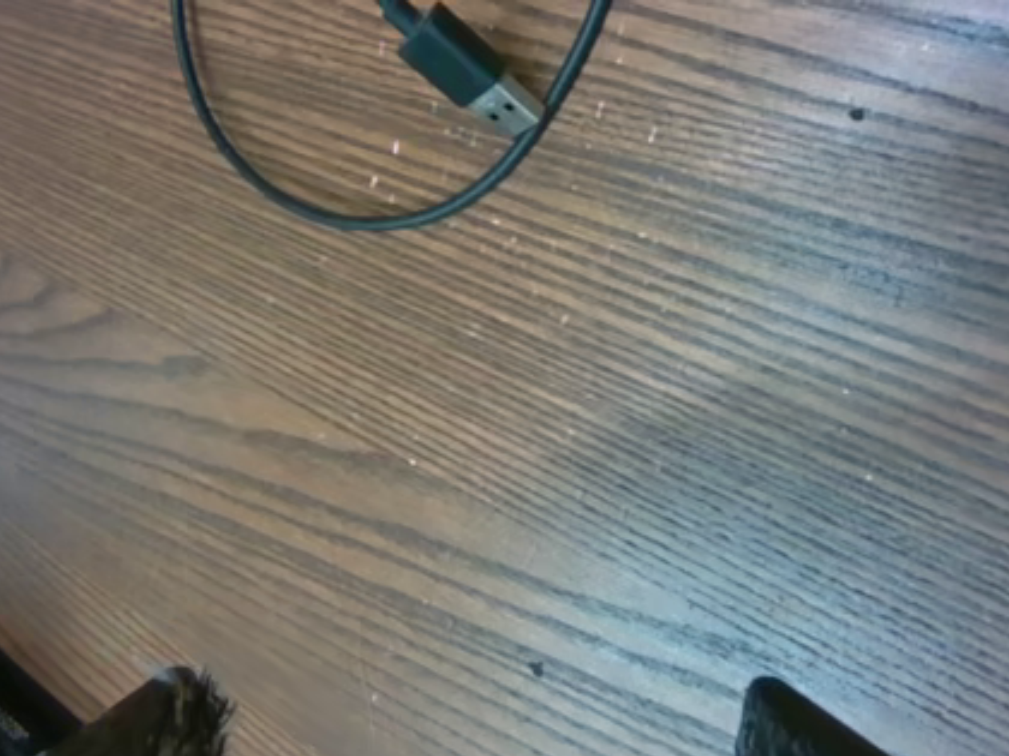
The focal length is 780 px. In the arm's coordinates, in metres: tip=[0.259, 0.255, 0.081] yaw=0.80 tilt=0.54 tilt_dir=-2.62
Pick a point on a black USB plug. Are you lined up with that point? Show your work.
Black USB plug: pixel (443, 49)
Going straight down, the gripper lands at: (698, 487)
Offset right in the picture ≈ -0.051 m
Offset up in the picture ≈ 0.088 m
Picture right, in the arm's axes = (cos(yaw), sin(yaw)) = (cos(0.80), sin(0.80)) = (0.697, 0.717)
Picture up, in the arm's axes = (-sin(yaw), cos(yaw)) = (-0.717, 0.697)
Move = offset right × picture right + offset up × picture up = -0.051 × (0.697, 0.717) + 0.088 × (-0.717, 0.697) = (-0.099, 0.025) m
Goal = tip + move = (0.259, 0.255) + (-0.099, 0.025) = (0.160, 0.280) m
Distance to move = √((-0.099)² + 0.025²) = 0.102 m
Lined up (within 0.02 m)? 0.102 ≥ 0.02, so no
